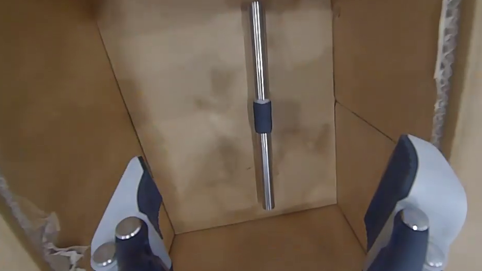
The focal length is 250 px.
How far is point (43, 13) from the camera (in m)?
0.15
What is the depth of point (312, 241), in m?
0.29
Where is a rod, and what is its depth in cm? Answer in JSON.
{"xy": [257, 28], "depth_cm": 23.0}
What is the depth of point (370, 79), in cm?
19.2
